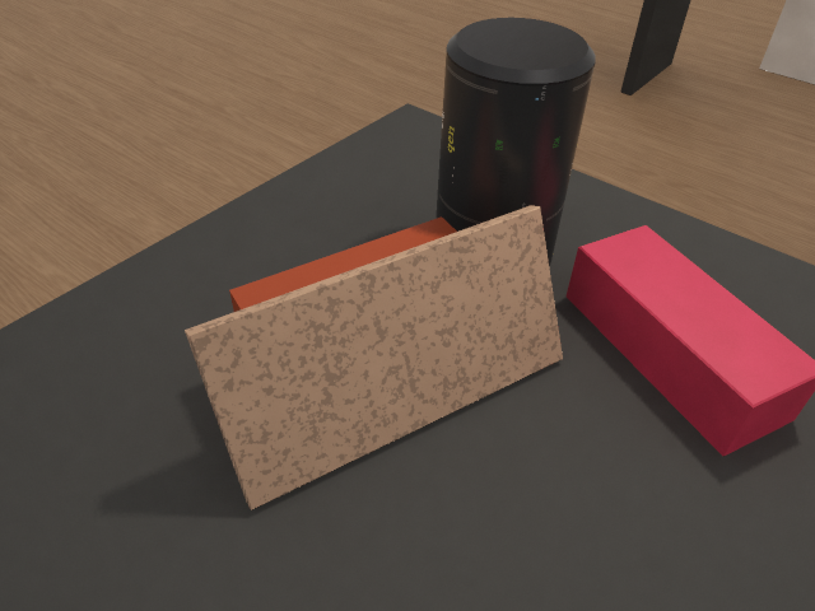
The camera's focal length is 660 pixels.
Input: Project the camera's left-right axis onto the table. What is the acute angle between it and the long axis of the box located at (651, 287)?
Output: 63°
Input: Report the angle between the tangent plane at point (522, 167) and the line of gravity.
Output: 0°
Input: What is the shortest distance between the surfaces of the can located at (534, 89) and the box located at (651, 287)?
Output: 1.7 cm
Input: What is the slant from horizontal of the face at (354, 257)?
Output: 0°
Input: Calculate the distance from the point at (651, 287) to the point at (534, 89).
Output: 10.7 cm
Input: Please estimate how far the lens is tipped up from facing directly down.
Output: 47°
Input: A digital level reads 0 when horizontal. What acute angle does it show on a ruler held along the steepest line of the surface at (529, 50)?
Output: 0°
